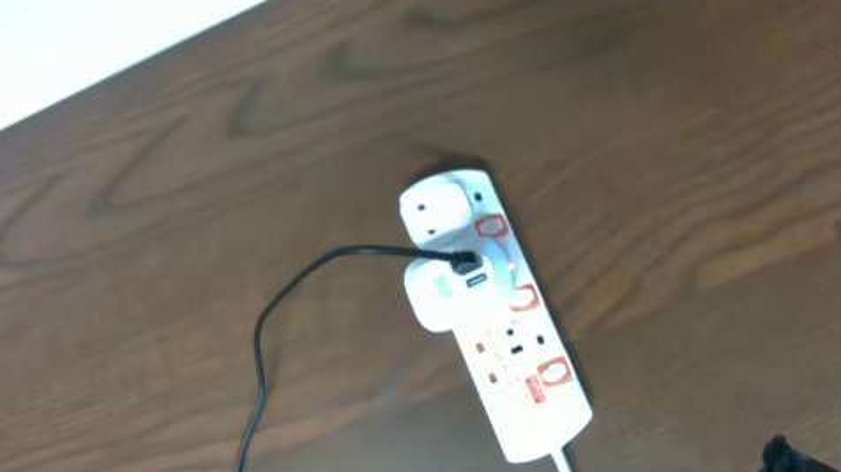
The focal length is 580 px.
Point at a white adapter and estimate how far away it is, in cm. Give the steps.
Position in the image: (481, 303)
Edges: (423, 179), (546, 455)
Size in pixels = sqrt((546 - 423)^2 + (455 - 179)^2) = 302 px
True size ≈ 20.8 cm
Depth = focal length * true size / size in pixels = 580 * 20.8 / 302 = 39.9 cm
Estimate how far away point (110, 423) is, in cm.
45.8
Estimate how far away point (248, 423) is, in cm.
44.1
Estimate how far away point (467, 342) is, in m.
0.396
